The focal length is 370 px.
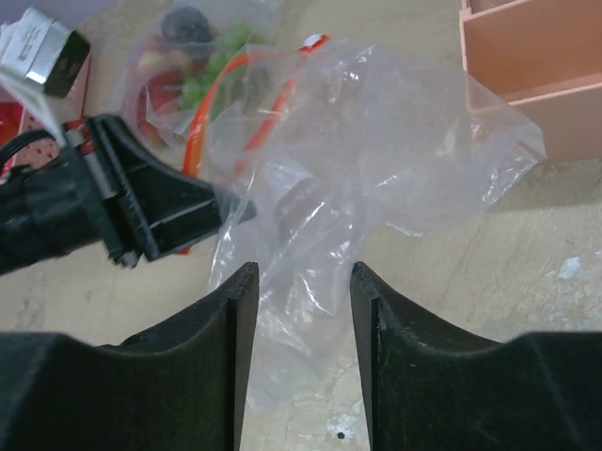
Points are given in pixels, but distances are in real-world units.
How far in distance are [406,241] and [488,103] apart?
0.400ft

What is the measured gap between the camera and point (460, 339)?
0.07 m

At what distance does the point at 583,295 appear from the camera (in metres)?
0.23

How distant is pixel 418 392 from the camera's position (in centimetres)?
6.4

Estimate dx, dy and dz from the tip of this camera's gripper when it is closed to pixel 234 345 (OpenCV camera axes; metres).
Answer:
(-0.019, 0.016, -0.046)

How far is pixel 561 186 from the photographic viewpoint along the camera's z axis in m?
0.25

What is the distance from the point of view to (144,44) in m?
0.40

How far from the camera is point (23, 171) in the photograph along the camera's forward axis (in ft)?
0.78

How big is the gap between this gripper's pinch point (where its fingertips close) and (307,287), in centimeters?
15.2

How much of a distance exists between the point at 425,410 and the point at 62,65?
266 mm

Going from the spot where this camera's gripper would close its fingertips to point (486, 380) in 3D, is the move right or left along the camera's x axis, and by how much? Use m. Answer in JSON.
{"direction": "right", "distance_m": 0.023}

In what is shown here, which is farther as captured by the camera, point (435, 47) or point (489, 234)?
point (435, 47)

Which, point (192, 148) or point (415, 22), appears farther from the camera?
point (415, 22)

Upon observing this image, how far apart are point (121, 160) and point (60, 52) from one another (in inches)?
2.68

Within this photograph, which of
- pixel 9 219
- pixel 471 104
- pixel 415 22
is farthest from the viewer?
pixel 415 22

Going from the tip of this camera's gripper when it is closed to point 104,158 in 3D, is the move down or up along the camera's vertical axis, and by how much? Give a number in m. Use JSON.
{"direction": "up", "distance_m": 0.060}

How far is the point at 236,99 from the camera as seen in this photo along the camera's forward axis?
273mm

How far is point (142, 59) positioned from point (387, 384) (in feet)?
1.29

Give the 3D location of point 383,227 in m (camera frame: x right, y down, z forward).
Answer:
(0.062, -0.002, 0.301)

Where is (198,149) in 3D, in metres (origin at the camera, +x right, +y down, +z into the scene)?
(-0.080, -0.059, 0.269)

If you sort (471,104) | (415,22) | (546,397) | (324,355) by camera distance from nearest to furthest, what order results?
(546,397) → (471,104) → (324,355) → (415,22)

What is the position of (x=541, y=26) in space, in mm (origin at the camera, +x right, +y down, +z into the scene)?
(137, -119, 213)

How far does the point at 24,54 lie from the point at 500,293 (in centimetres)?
32.8

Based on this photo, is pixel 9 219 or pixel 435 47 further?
pixel 435 47

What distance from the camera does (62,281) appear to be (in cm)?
51.4

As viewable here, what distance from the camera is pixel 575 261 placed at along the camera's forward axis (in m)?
0.23

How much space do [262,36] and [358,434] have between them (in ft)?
1.33
